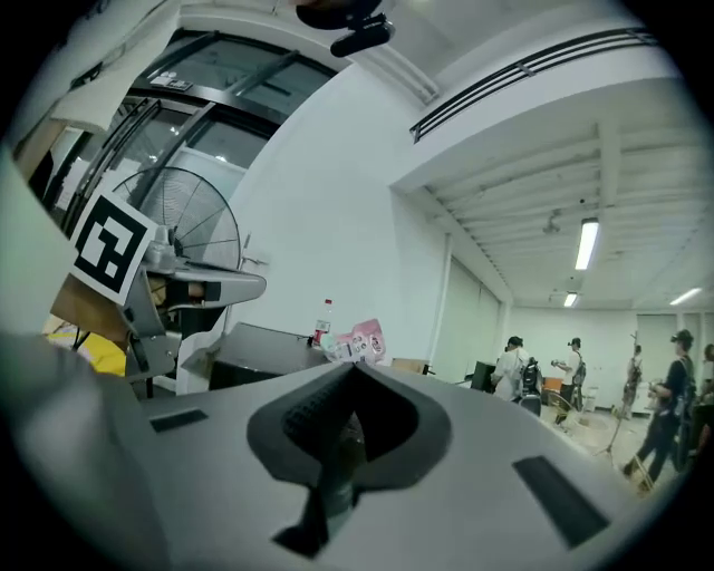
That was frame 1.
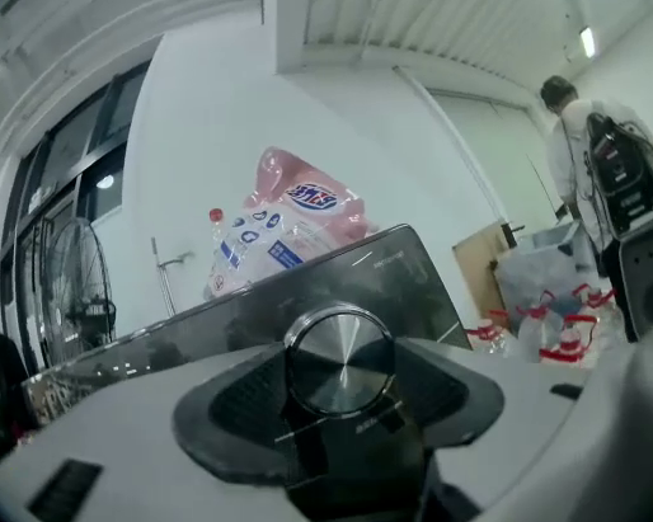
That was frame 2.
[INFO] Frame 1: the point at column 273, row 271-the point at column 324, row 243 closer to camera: the point at column 273, row 271
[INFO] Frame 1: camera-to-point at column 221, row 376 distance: 1ft
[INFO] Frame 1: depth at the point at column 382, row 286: 5ft
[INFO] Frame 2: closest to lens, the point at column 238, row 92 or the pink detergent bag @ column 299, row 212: the pink detergent bag @ column 299, row 212
